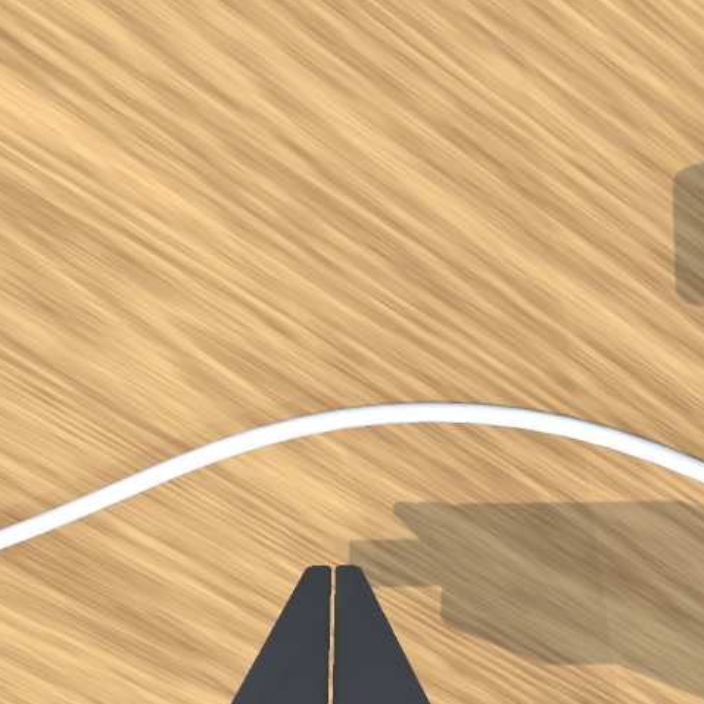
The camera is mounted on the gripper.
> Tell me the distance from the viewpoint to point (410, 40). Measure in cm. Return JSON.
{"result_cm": 17.7}
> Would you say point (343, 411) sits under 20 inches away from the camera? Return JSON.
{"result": true}
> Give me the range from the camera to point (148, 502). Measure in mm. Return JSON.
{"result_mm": 214}
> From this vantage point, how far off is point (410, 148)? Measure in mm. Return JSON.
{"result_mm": 184}
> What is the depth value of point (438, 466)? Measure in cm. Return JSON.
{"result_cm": 21.1}
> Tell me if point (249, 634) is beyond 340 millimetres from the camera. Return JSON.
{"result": false}
